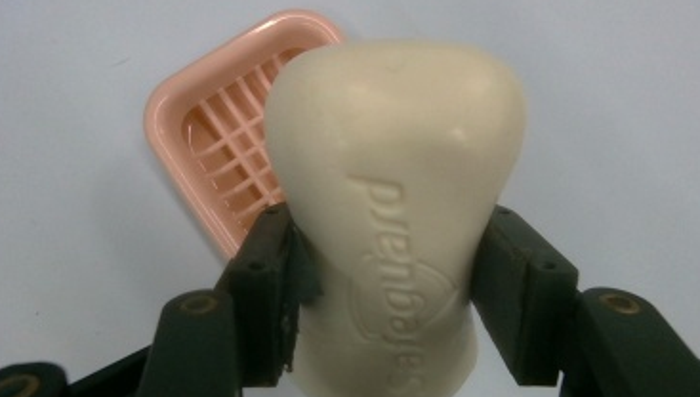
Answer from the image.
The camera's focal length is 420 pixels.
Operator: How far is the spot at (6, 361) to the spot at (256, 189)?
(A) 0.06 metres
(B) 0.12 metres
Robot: B
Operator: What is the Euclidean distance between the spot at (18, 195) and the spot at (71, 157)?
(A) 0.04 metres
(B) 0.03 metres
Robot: B
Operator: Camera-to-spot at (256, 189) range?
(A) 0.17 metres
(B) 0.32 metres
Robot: A
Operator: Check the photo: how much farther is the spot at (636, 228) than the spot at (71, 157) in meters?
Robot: 0.03 metres
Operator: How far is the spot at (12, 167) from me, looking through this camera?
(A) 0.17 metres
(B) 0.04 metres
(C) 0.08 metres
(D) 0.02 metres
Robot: A
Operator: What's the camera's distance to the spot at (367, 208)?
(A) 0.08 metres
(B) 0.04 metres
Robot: A
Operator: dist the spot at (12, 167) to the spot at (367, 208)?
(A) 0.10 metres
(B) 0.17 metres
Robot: B
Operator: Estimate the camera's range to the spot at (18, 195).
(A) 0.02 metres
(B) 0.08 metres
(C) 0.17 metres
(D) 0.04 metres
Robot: C
